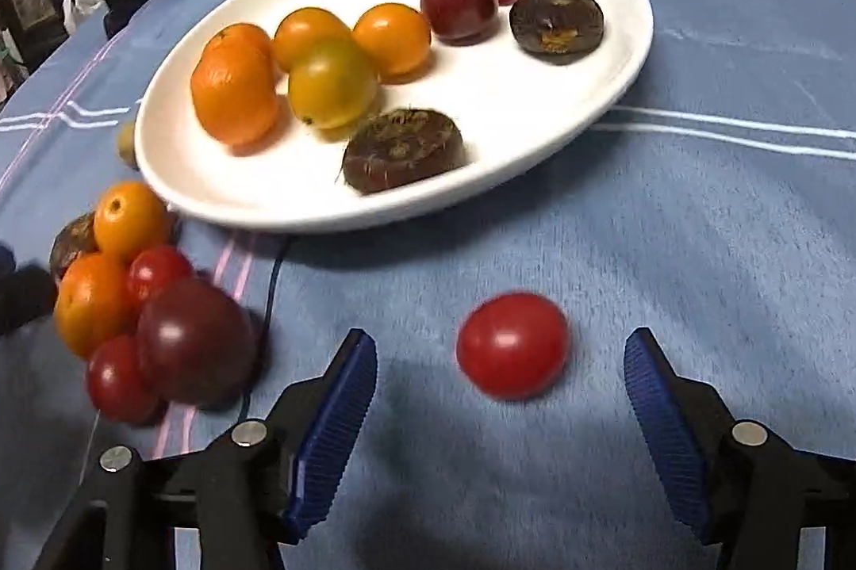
- Told to pick the object farther left in the photo, which should the robot choose: the lone red tomato at 513,346 or the green-yellow tomato at 331,82? Answer in JSON.
- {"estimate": "the green-yellow tomato"}
- In image pixels, stepping by dx = x of the green-yellow tomato at 331,82 minus x of the lone red tomato at 513,346 moves you which way, right or left? Answer in JSON.
- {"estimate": "left"}
- A gripper starting at the camera moves straight at a fixed speed. Which of the lone red tomato at 513,346 or the green-yellow tomato at 331,82 takes more time to reach? Answer in JSON.
- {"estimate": "the green-yellow tomato"}
